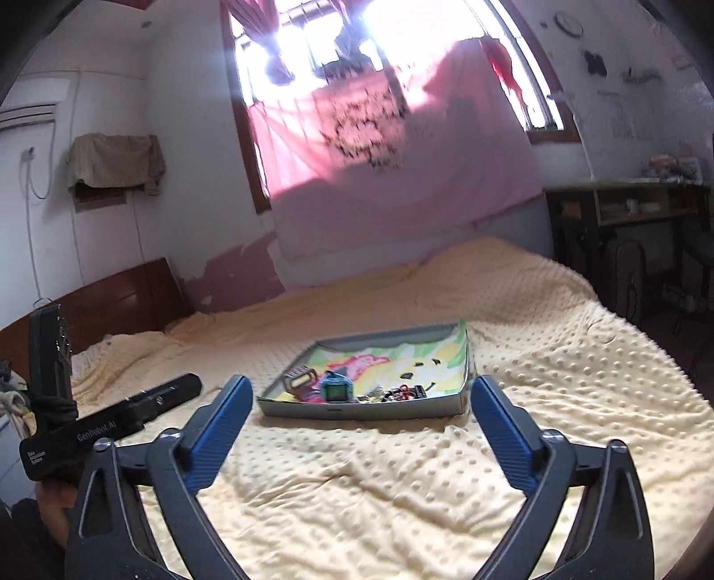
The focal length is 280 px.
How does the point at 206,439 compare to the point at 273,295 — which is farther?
the point at 273,295

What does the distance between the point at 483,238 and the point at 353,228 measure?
607 mm

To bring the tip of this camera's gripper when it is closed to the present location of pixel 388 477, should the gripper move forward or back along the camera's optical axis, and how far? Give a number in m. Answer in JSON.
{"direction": "forward", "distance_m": 0.117}

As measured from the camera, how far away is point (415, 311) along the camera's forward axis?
0.871m

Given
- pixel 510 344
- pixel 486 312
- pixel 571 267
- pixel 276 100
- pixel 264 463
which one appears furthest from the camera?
pixel 276 100

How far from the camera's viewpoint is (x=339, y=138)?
117.8 cm

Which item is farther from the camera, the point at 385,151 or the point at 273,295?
the point at 273,295

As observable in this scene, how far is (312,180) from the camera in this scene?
4.153ft

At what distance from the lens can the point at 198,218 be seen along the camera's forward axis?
1.496m

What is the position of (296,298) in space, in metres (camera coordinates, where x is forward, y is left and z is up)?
(1.339, 0.309, 0.012)

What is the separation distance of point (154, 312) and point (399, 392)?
1724 mm

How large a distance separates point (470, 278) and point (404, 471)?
66.3cm

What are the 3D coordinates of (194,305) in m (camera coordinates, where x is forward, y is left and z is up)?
(1.743, 1.202, -0.032)

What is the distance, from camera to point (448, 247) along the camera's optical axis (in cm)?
120.9

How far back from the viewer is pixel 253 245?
1.467m

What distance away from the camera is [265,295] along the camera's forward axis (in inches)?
61.37

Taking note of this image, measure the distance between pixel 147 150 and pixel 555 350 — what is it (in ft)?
7.804

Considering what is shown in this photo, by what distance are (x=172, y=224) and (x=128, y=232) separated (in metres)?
0.341

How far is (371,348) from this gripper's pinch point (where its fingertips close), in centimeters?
47.1

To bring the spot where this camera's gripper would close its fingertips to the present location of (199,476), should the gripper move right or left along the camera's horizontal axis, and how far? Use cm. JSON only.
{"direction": "left", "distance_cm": 4.9}

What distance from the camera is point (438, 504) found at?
7.78 inches

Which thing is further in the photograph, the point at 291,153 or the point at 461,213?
the point at 291,153

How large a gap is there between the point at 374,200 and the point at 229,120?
1040 millimetres

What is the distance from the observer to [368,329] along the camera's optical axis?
0.835 metres

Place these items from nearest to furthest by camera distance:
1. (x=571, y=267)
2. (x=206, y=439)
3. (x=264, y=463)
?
(x=206, y=439) → (x=264, y=463) → (x=571, y=267)

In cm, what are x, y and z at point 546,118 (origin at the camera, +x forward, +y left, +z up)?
(92.1, -96.6, 94.3)

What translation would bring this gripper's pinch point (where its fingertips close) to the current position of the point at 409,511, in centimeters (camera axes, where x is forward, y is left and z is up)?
(7.7, -4.8, -16.8)
